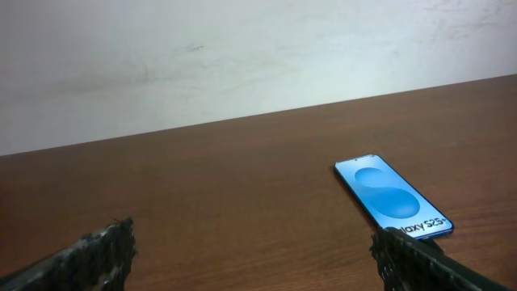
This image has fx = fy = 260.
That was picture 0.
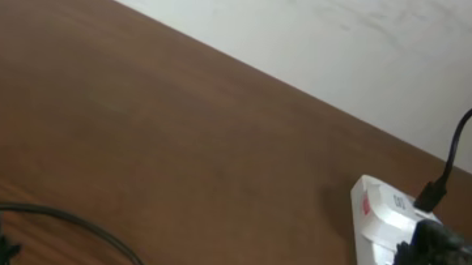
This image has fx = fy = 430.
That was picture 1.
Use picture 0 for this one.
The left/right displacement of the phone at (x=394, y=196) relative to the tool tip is 173 mm to the right.
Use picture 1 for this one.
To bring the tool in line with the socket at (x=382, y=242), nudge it right.
